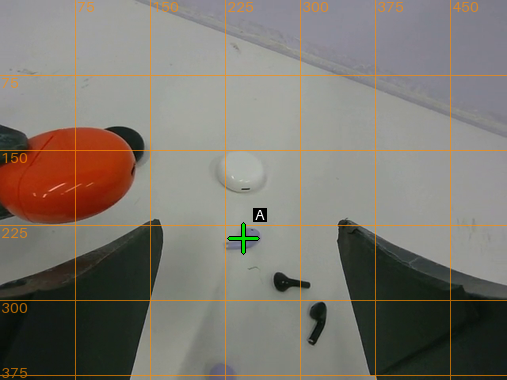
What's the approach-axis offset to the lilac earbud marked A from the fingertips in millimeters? Looks like 63 mm.
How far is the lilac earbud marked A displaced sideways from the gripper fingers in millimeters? That's 7 mm left.
